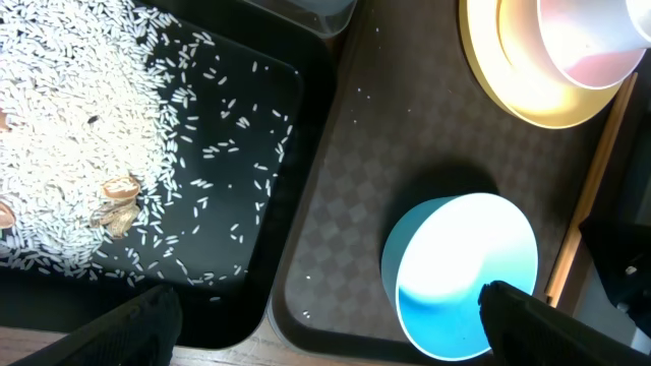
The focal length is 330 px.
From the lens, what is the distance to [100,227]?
194 mm

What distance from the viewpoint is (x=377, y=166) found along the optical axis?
0.25 m

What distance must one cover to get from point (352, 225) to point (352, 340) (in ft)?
0.30

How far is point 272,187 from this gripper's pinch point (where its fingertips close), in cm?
13.8

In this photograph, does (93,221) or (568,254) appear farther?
(568,254)

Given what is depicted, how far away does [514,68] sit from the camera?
267 millimetres

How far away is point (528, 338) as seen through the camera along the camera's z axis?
0.07 m

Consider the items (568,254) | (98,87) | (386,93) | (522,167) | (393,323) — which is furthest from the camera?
(568,254)

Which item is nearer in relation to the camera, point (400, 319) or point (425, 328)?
point (400, 319)

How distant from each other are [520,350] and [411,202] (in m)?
0.19

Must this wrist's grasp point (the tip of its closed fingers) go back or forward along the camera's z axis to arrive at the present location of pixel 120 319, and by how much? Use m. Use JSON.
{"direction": "back", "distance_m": 0.024}

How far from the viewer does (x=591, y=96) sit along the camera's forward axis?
11.23 inches

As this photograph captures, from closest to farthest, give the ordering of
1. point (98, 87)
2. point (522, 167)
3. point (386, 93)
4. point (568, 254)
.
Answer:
point (98, 87)
point (386, 93)
point (522, 167)
point (568, 254)

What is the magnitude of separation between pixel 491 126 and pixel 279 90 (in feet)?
0.59

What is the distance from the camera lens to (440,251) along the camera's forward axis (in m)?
0.27

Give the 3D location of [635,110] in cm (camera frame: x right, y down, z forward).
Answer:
(29.8, -7.1, 31.7)

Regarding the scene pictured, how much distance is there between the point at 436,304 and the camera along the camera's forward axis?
0.27 metres

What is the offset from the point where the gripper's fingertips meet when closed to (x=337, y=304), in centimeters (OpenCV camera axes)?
(0.8, 5.8, 15.4)

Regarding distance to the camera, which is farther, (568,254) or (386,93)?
(568,254)

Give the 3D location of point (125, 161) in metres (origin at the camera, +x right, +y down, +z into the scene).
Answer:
(-0.120, -0.013, 0.194)

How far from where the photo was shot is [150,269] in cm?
20.6

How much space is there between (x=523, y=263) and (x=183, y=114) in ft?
0.87

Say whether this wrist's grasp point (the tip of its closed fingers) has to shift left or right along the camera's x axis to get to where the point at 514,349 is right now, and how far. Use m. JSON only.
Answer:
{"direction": "right", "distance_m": 0.042}

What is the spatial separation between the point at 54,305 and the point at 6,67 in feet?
0.43

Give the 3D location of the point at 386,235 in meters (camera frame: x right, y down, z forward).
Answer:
(0.045, 0.040, 0.256)

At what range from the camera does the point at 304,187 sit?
21.0 centimetres

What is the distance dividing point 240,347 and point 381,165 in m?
0.17
